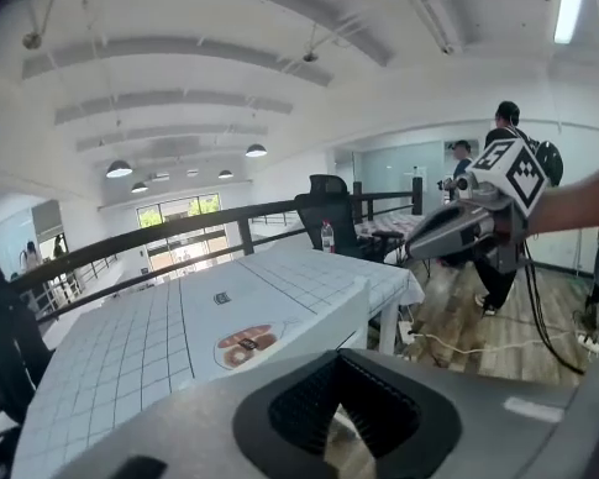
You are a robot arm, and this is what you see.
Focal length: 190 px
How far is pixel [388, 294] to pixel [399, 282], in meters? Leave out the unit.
0.082
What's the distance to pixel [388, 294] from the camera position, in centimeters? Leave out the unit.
49.3
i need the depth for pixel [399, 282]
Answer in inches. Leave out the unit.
21.2
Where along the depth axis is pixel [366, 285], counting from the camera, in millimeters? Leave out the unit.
360
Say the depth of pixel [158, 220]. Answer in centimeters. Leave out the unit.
524.8
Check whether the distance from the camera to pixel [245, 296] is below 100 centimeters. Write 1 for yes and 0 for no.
1
